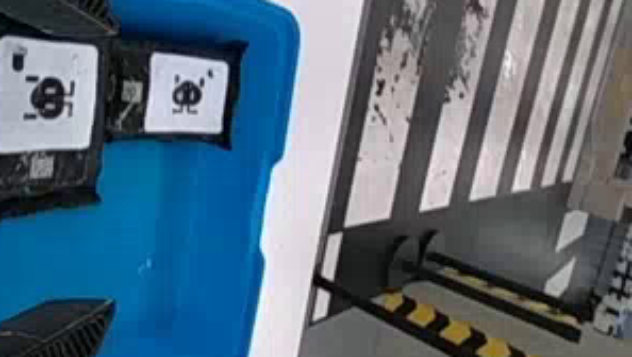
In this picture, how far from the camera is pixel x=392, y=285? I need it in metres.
Approx. 2.59 meters.
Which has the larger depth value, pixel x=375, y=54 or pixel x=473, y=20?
Pixel x=473, y=20.
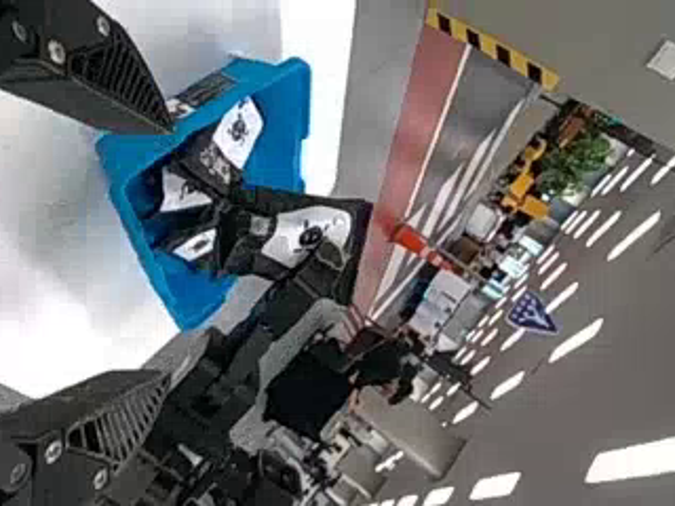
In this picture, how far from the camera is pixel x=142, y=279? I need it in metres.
Approx. 0.58 meters.
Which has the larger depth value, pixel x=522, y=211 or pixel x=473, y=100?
Pixel x=522, y=211.
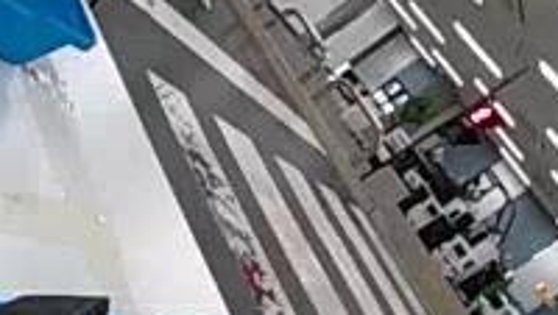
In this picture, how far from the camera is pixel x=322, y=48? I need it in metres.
Approx. 7.84 meters.
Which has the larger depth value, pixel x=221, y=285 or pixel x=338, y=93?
Pixel x=338, y=93.
